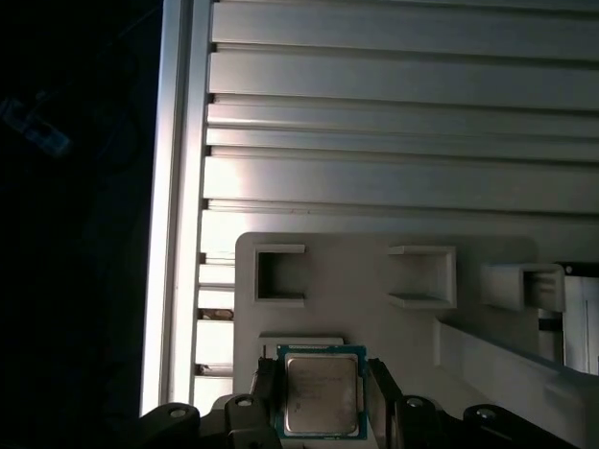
depth order the cpu at (x=321, y=395) vs the shallow rectangular pocket at (x=302, y=338) - farther:
the shallow rectangular pocket
the grey holder tray at (x=374, y=309) camera distance:
26.9 cm
distance between the shallow rectangular pocket at (x=302, y=338) and the point at (x=371, y=31):
23.5 cm
